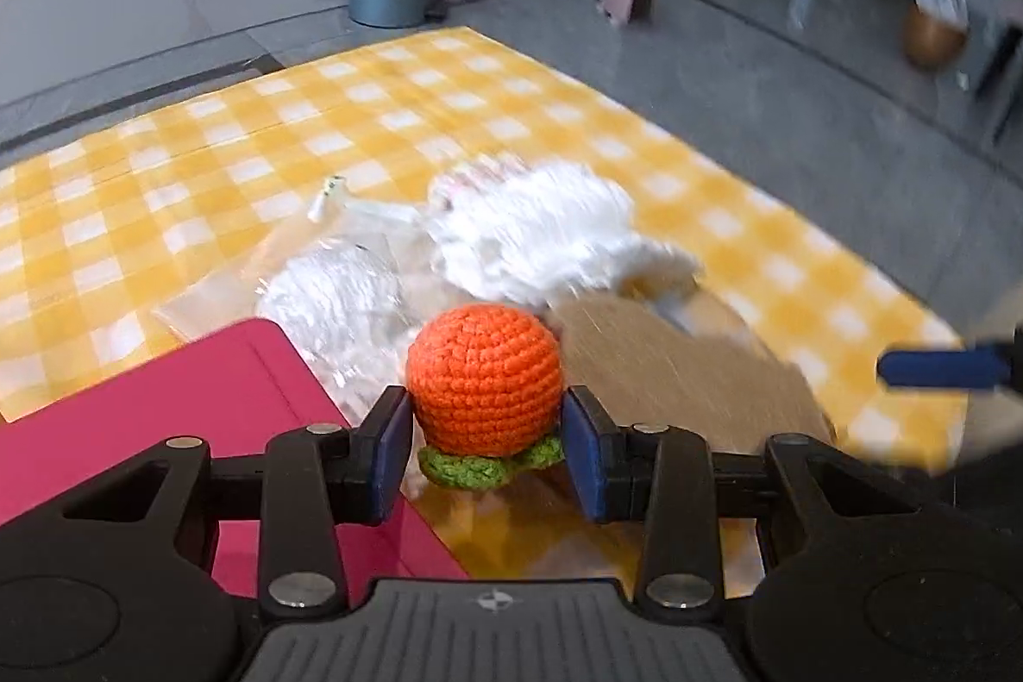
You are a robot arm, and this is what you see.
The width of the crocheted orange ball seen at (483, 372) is 3 centimetres.
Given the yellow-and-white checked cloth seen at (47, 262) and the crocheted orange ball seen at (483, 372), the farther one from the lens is the yellow-and-white checked cloth.
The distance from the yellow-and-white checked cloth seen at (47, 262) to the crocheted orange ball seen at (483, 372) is 34 centimetres.
